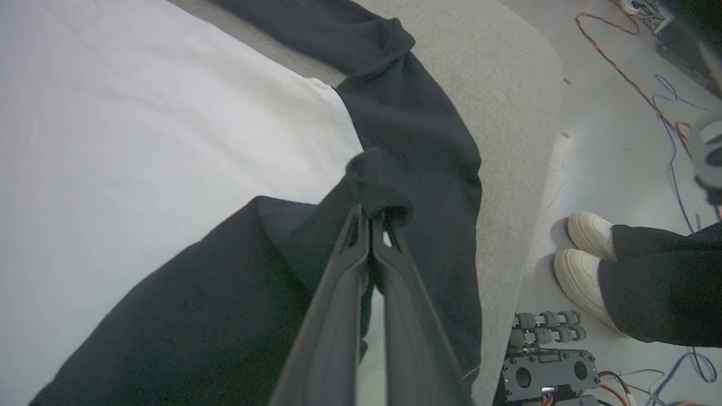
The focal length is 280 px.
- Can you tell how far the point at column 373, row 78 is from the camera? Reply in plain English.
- Roughly 22.7 centimetres from the viewpoint.
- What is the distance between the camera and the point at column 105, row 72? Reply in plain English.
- 16.7 centimetres or so.
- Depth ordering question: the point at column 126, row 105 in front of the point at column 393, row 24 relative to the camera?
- yes
